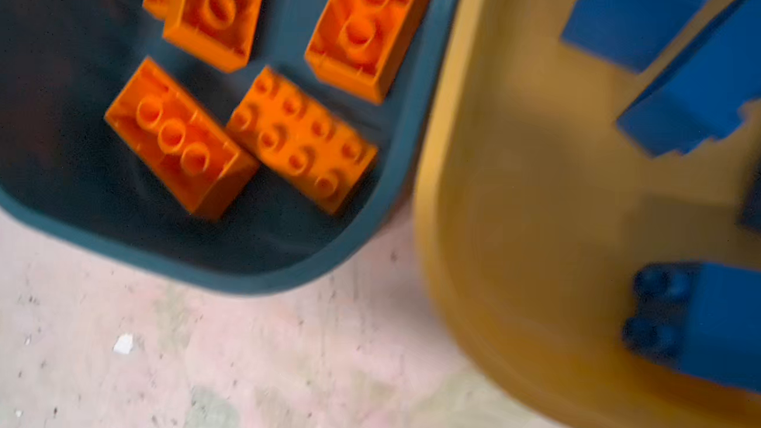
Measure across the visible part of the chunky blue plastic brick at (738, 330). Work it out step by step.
Physical size ~ 3.1 cm
Endpoints: (727, 385), (752, 271)
Size in pixels = sqrt((752 - 727)**2 + (385 - 271)**2) = 117 px
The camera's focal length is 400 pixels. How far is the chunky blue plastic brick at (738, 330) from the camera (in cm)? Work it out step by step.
Depth = focal length * physical size / size in pixels = 400 * 3.1 / 117 = 10.6 cm
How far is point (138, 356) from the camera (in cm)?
19.5
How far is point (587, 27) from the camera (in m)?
0.140
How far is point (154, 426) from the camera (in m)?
0.191
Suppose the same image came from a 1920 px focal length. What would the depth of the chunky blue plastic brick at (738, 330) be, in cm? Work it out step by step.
Depth = focal length * physical size / size in pixels = 1920 * 3.1 / 117 = 50.9 cm
